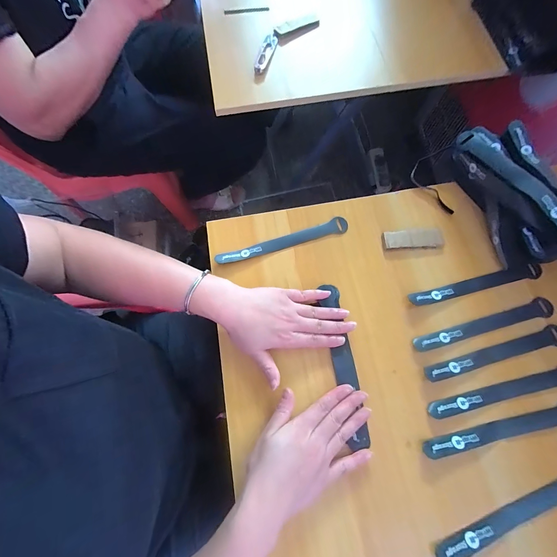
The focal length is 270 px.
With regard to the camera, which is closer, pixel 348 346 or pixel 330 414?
pixel 330 414

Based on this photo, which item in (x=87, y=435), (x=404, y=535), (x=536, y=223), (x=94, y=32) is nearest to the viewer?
(x=87, y=435)

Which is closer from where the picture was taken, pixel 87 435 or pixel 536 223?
pixel 87 435

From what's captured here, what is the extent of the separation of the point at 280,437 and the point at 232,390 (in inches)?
3.36

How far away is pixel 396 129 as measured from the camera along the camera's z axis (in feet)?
3.34

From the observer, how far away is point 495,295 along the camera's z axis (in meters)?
0.38

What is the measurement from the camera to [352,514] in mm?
295

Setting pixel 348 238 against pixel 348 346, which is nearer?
pixel 348 346

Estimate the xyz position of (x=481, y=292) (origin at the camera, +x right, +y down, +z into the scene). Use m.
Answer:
(0.288, 0.019, 0.384)

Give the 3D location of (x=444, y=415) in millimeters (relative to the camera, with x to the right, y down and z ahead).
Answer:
(198, 163, 323)

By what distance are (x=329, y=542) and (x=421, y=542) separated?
0.10 metres

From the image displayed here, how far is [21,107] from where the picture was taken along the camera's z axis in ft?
1.40

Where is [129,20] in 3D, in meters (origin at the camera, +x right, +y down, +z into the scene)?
(-0.243, -0.420, 0.440)

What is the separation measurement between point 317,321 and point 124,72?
0.69 meters

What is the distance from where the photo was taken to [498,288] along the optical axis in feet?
1.27

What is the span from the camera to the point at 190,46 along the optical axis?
709 mm

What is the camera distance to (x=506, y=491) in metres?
0.30

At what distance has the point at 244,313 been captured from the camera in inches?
12.30

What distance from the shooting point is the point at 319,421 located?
1.007 feet

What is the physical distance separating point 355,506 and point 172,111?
76.5cm

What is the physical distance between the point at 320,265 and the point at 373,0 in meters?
0.78

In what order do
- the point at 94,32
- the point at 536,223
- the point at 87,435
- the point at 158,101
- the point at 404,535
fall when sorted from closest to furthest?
the point at 87,435 < the point at 404,535 < the point at 536,223 < the point at 94,32 < the point at 158,101

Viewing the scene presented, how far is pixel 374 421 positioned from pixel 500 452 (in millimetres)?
146
